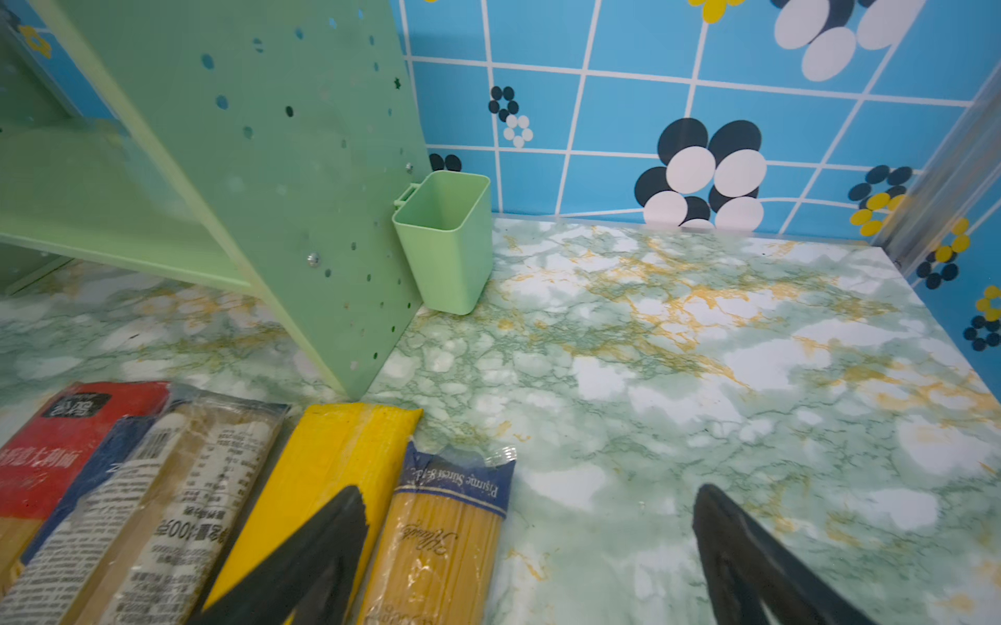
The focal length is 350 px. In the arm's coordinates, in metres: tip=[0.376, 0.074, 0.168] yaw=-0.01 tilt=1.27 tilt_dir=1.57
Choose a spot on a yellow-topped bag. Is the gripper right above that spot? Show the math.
Yellow-topped bag: pixel (345, 448)
Where the gripper would land: (532, 603)
Offset right in the image ≈ -0.127 m
Offset up in the image ≈ 0.077 m
Image right, in the arm's axes = (cos(yaw), sin(yaw)) = (cos(-0.01), sin(-0.01)) = (1.000, -0.010)
Image up, in the arm's axes = (-sin(yaw), cos(yaw)) = (0.010, 1.000)
Move = offset right × image right + offset up × image up = -0.127 × (1.000, -0.010) + 0.077 × (0.010, 1.000) = (-0.126, 0.078) m
Target = tip + move = (0.376, 0.074) + (-0.126, 0.078) = (0.250, 0.152) m
Length of the move = √((-0.126)² + 0.078²) = 0.148 m
Lined up (within 0.02 m)? 0.148 ≥ 0.02, so no
